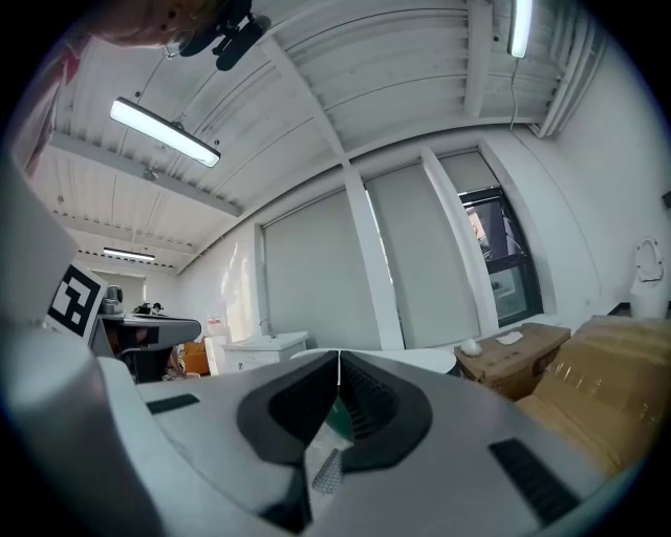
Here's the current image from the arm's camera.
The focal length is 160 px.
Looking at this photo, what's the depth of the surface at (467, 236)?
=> about 1.22 meters
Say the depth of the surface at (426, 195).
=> about 1.57 meters
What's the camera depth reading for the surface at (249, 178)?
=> about 1.78 meters
